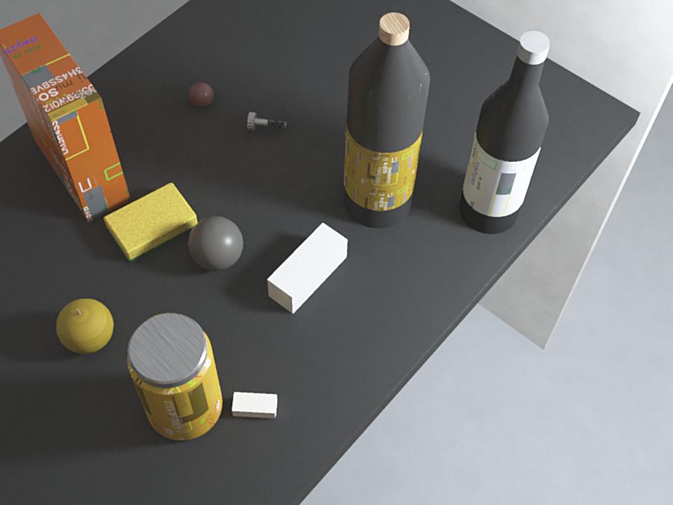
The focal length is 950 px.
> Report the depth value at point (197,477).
~102.3 centimetres
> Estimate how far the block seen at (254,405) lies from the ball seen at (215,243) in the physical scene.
~19.5 centimetres
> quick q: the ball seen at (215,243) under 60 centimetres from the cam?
nope
